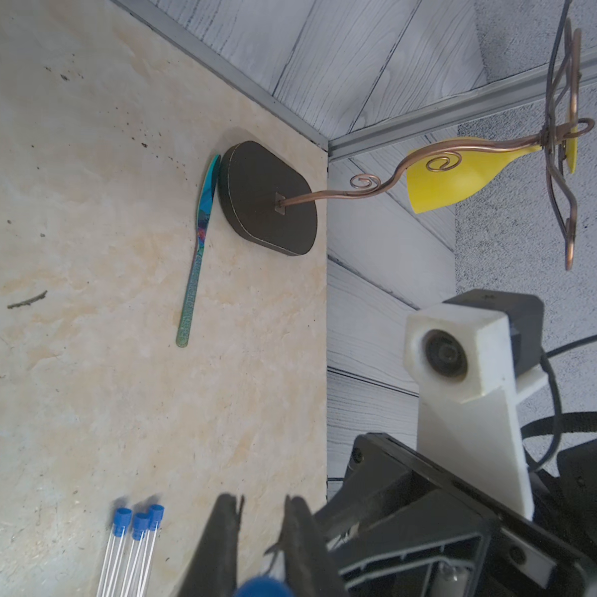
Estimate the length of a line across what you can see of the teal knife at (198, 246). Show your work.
Physical span ≈ 21.7 cm
Edges: (180, 347), (214, 157)
Apparent span = √((214 - 180)² + (347 - 157)²) = 193 px
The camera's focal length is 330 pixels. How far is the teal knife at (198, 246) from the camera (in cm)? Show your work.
Depth = focal length · physical span / apparent span = 330 · 21.7 / 193 = 37.1 cm
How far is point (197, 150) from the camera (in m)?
0.388
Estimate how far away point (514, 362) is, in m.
0.105
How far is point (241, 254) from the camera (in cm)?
45.4
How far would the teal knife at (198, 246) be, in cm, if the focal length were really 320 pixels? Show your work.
Depth = focal length · physical span / apparent span = 320 · 21.7 / 193 = 36.0 cm
